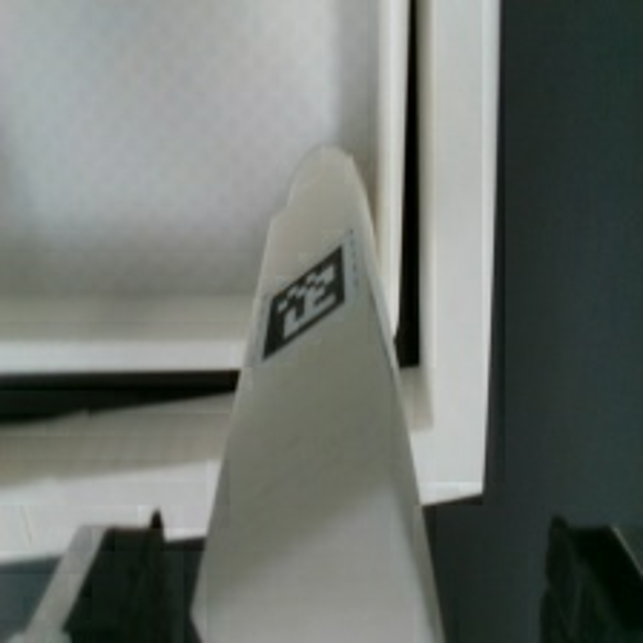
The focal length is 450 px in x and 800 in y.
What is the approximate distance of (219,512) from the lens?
7.5 cm

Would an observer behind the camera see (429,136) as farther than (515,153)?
No

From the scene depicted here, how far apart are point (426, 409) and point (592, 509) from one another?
101 millimetres

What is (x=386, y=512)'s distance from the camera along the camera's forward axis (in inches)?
2.38

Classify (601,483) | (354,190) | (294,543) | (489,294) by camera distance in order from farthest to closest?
(601,483) > (489,294) > (354,190) > (294,543)

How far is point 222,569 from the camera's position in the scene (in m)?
0.067

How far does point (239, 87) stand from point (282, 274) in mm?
70

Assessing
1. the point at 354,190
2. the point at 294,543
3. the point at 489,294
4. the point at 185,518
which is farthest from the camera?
the point at 185,518

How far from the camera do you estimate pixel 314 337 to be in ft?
0.306

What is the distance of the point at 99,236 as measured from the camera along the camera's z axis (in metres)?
0.188

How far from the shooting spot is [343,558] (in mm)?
62

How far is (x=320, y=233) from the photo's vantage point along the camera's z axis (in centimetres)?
12.7

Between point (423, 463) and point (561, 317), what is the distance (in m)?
0.073

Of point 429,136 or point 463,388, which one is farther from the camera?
point 463,388

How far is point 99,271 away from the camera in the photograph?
0.629ft

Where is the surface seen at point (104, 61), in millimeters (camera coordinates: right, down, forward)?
(-84, -54, 172)

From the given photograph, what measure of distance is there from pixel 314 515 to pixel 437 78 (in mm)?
110

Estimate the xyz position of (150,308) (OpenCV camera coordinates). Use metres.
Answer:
(-0.074, -0.002, 0.191)

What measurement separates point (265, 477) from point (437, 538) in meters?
0.171

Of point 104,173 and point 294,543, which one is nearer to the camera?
point 294,543

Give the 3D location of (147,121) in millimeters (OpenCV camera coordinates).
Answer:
(-69, -43, 177)

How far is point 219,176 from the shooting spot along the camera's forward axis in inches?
7.18

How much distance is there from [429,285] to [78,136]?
0.460ft
